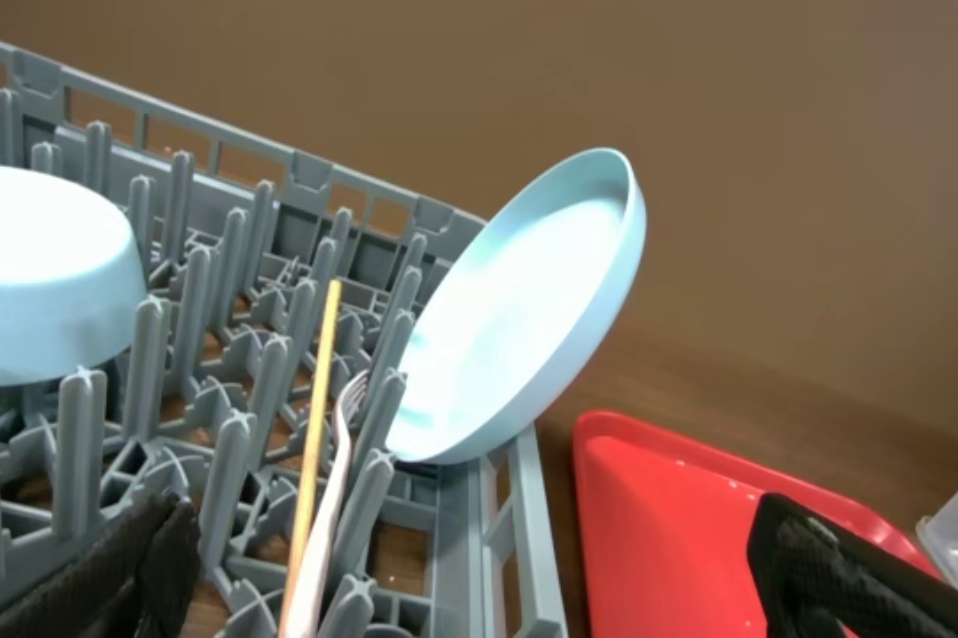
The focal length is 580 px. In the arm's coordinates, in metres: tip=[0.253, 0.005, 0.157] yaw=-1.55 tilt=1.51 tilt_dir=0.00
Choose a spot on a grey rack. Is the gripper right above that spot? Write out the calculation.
Grey rack: at (474, 530)
Spot straight below the gripper: below the image
Offset right in the image ~ 0.045 m
Offset up in the image ~ 0.100 m
Image right, in the arm's axes = (cos(yaw), sin(yaw)) = (cos(-1.55), sin(-1.55)) = (0.021, -1.000)
Image up, in the arm's axes = (-sin(yaw), cos(yaw)) = (1.000, 0.021)
Move = offset right * image right + offset up * image up = 0.045 * (0.021, -1.000) + 0.100 * (1.000, 0.021) = (0.101, -0.043) m
Goal = tip + move = (0.253, 0.005) + (0.101, -0.043) = (0.354, -0.038) m
Distance to move = sqrt(0.101**2 + (-0.043)**2) = 0.110 m
Lined up (within 0.02 m)? 0.110 >= 0.02, so no
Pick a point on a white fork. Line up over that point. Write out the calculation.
White fork: at (332, 479)
Spot straight below the gripper: below the image
Offset right in the image ~ -0.017 m
Offset up in the image ~ 0.114 m
Image right, in the arm's axes = (cos(yaw), sin(yaw)) = (cos(-1.55), sin(-1.55)) = (0.021, -1.000)
Image up, in the arm's axes = (-sin(yaw), cos(yaw)) = (1.000, 0.021)
Move = offset right * image right + offset up * image up = -0.017 * (0.021, -1.000) + 0.114 * (1.000, 0.021) = (0.114, 0.019) m
Goal = tip + move = (0.253, 0.005) + (0.114, 0.019) = (0.367, 0.024) m
Distance to move = sqrt(0.114**2 + 0.019**2) = 0.116 m
Lined up before moving (within 0.02 m)? 0.116 >= 0.02, so no
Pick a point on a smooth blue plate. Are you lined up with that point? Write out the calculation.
Smooth blue plate: at (517, 328)
Spot straight below the gripper: below the image
Offset right in the image ~ 0.053 m
Offset up in the image ~ 0.209 m
Image right, in the arm's axes = (cos(yaw), sin(yaw)) = (cos(-1.55), sin(-1.55)) = (0.021, -1.000)
Image up, in the arm's axes = (-sin(yaw), cos(yaw)) = (1.000, 0.021)
Move = offset right * image right + offset up * image up = 0.053 * (0.021, -1.000) + 0.209 * (1.000, 0.021) = (0.210, -0.049) m
Goal = tip + move = (0.253, 0.005) + (0.210, -0.049) = (0.463, -0.044) m
Distance to move = sqrt(0.210**2 + (-0.049)**2) = 0.216 m
Lined up (within 0.02 m)? 0.216 >= 0.02, so no
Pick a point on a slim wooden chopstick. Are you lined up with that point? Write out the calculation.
Slim wooden chopstick: at (318, 426)
Spot straight below the gripper: below the image
Offset right in the image ~ -0.030 m
Offset up in the image ~ 0.128 m
Image right, in the arm's axes = (cos(yaw), sin(yaw)) = (cos(-1.55), sin(-1.55)) = (0.021, -1.000)
Image up, in the arm's axes = (-sin(yaw), cos(yaw)) = (1.000, 0.021)
Move = offset right * image right + offset up * image up = -0.030 * (0.021, -1.000) + 0.128 * (1.000, 0.021) = (0.127, 0.033) m
Goal = tip + move = (0.253, 0.005) + (0.127, 0.033) = (0.380, 0.038) m
Distance to move = sqrt(0.127**2 + 0.033**2) = 0.131 m
Lined up (within 0.02 m)? 0.131 >= 0.02, so no
